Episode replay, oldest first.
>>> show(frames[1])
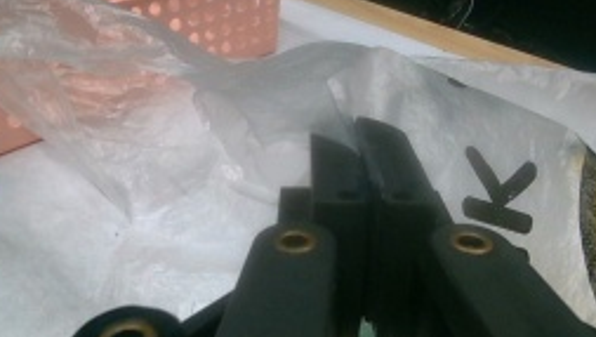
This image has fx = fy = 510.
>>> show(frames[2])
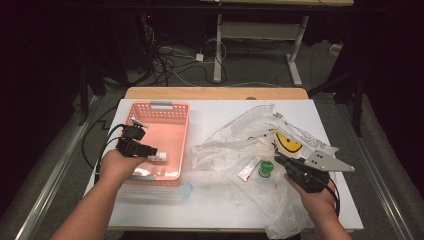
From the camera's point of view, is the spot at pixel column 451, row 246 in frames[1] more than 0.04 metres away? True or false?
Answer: true
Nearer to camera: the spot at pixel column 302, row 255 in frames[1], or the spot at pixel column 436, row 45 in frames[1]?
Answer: spot at pixel column 302, row 255 in frames[1]
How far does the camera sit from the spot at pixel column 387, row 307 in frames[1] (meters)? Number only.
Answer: 0.081
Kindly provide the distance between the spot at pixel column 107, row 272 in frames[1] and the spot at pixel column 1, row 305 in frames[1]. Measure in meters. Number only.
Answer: 0.046
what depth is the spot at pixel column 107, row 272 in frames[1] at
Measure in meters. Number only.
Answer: 0.253
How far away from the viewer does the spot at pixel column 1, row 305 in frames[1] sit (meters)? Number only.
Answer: 0.237
